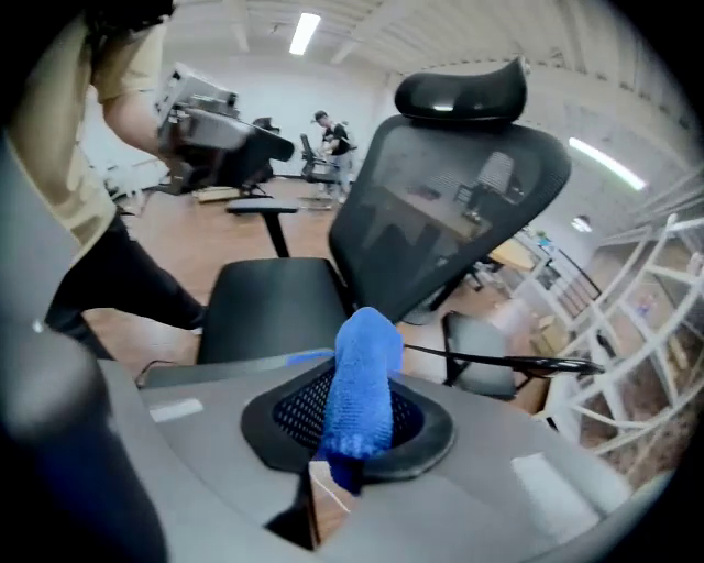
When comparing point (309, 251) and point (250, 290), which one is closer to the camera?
point (250, 290)

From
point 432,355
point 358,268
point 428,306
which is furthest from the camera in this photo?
point 428,306

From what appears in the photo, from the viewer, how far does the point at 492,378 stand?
49.5cm

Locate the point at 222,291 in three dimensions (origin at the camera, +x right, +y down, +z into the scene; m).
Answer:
(-0.435, 0.048, 0.467)

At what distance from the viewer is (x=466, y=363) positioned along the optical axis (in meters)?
0.436

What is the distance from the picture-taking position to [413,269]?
274 mm

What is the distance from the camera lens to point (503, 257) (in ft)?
1.683

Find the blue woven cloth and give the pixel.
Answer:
(360, 385)

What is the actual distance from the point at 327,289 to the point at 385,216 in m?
0.337

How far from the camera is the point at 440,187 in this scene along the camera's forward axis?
0.799 feet

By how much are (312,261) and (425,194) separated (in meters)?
0.509

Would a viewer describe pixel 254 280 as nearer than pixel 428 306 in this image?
Yes

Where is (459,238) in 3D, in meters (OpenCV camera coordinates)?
(0.151, -0.056, 0.210)

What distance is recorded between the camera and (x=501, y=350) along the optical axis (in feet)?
2.015

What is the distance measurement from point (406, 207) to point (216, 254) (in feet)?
5.372

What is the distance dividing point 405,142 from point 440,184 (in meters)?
0.179

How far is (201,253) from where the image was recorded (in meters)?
1.204

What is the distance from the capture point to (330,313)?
0.516 meters
